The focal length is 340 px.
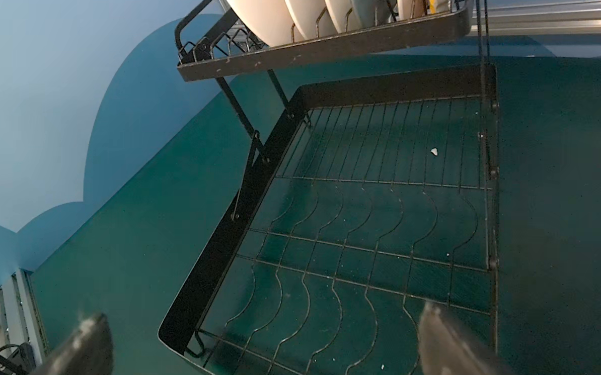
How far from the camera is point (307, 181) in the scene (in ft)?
1.698

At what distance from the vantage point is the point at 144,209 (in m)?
0.634

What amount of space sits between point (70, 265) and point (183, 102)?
41.7cm

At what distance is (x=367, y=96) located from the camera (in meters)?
0.547

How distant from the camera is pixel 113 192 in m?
0.754

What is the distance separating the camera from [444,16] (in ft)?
0.684

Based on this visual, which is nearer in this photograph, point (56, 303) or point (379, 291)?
point (379, 291)

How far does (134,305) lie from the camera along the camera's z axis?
0.491 metres

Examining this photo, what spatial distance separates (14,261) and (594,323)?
2.889 ft

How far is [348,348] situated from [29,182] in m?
0.666

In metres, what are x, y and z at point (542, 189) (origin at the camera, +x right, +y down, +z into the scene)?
(0.249, -0.002, 0.395)

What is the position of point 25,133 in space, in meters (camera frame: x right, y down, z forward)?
(-0.543, -0.097, 0.598)

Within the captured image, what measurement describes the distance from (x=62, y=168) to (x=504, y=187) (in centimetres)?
76.8

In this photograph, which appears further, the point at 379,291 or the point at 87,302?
the point at 87,302

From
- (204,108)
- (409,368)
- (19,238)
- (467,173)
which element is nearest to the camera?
(409,368)

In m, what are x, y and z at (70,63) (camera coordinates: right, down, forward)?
(-0.471, -0.237, 0.614)

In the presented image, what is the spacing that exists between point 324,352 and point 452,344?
30.5 centimetres

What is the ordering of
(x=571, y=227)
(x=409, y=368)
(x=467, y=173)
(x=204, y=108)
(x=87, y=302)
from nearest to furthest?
(x=409, y=368) → (x=571, y=227) → (x=467, y=173) → (x=87, y=302) → (x=204, y=108)

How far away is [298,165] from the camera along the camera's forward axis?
1.801 feet

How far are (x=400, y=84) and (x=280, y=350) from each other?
0.370 metres

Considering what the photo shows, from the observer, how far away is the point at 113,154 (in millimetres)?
726

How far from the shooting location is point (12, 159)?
1.950 ft

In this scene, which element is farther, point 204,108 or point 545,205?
point 204,108
